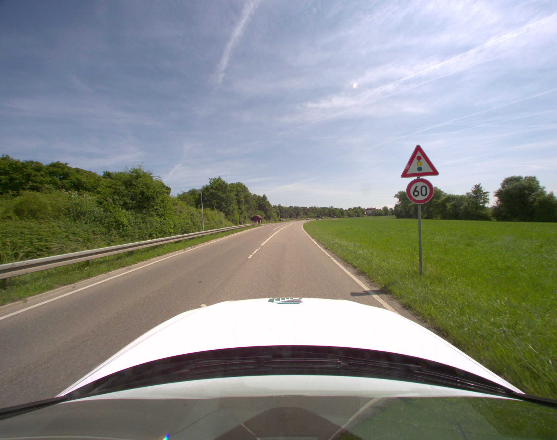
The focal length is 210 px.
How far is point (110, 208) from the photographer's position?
13.3m

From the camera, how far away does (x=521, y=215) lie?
199ft

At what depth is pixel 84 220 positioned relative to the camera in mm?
11822

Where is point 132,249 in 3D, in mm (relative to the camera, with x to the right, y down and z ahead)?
(-5925, 1200, 8228)

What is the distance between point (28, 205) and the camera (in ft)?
32.1

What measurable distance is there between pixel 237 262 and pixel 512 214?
9270 centimetres

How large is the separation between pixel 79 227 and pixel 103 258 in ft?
20.2

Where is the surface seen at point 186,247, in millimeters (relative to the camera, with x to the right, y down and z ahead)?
(-5428, 1609, 11796)

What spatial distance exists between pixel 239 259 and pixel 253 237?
33.9ft

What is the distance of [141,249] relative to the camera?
929 cm

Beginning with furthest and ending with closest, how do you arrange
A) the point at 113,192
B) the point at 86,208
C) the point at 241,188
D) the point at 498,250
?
the point at 241,188 → the point at 113,192 → the point at 86,208 → the point at 498,250

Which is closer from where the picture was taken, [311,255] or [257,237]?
[311,255]

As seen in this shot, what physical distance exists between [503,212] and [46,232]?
99805mm

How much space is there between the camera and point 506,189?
60.6 metres

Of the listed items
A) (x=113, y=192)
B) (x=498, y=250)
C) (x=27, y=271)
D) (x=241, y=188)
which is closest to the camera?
(x=27, y=271)

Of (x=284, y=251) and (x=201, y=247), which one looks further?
(x=201, y=247)

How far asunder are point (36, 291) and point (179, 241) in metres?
7.86

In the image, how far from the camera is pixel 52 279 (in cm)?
523

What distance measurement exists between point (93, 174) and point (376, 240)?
23.6 meters

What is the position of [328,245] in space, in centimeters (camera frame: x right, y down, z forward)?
(242, 141, 1097)

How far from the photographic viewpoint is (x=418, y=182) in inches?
193

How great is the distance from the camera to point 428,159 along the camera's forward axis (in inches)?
191

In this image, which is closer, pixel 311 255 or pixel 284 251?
pixel 311 255
